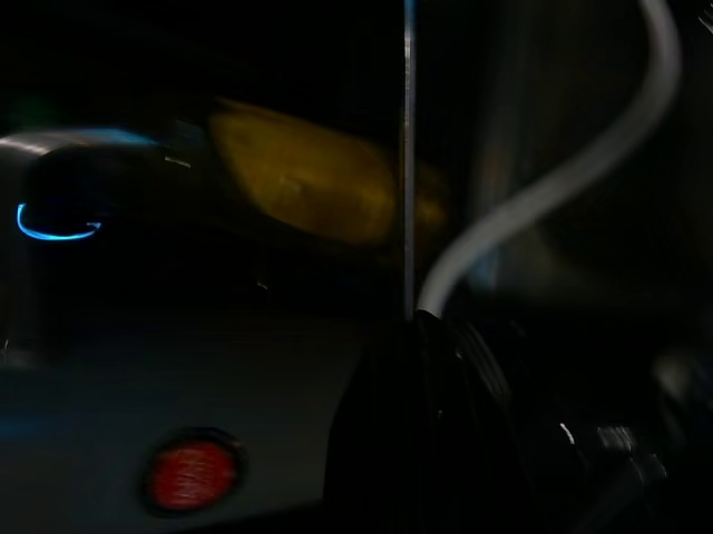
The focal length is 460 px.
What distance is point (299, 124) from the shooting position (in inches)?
11.85

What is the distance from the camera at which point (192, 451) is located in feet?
0.65

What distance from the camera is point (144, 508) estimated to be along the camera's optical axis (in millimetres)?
192

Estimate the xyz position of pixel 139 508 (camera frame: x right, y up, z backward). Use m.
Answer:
(-0.095, -0.104, -0.192)

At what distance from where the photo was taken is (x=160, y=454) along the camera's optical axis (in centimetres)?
19.3

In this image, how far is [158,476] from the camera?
19.3cm

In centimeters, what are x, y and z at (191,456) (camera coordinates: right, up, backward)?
(-7.6, -8.5, -19.9)

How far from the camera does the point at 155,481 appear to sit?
0.632ft

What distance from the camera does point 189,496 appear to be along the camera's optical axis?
0.20m

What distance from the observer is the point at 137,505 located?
0.19m

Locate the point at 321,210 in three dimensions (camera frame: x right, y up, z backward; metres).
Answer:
(-0.029, 0.037, -0.316)

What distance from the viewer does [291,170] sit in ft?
0.99
